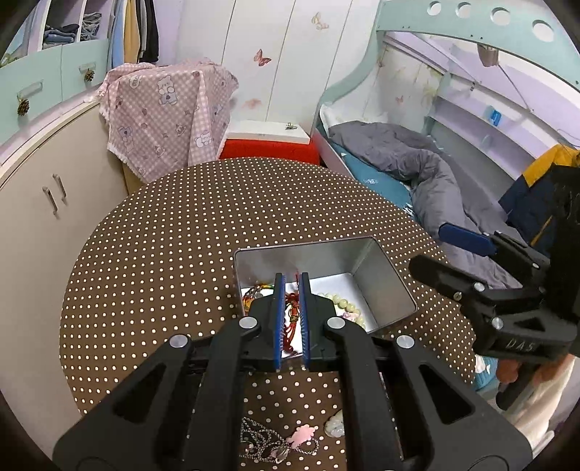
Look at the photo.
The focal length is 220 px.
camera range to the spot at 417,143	52.8 inches
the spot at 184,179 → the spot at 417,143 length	61.3 inches
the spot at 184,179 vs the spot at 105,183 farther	the spot at 105,183
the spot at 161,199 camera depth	11.6 inches
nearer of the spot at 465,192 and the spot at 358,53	the spot at 465,192
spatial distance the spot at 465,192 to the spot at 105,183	73.4 inches
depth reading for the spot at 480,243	5.5 inches
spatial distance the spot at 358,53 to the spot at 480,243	69.0 inches
